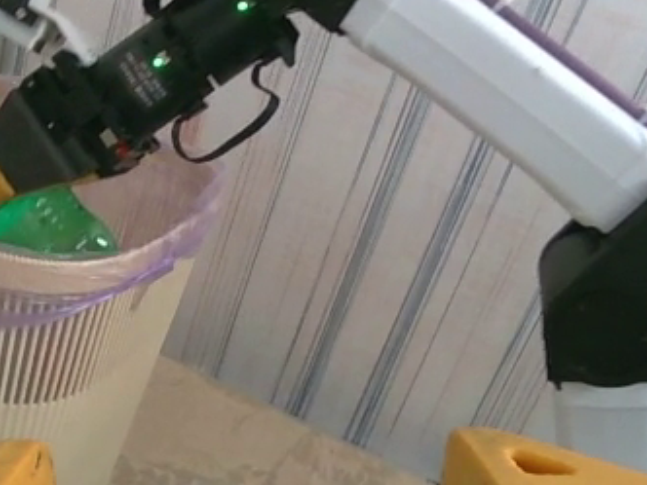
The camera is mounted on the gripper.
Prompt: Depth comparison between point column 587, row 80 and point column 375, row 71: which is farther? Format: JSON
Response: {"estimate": "point column 375, row 71"}

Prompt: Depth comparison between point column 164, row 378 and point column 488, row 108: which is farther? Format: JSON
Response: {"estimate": "point column 164, row 378"}

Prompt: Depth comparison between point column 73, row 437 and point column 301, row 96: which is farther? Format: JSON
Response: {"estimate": "point column 301, row 96"}

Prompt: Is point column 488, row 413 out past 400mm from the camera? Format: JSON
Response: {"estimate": true}

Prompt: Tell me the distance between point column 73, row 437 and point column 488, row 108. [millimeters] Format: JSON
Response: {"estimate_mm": 323}

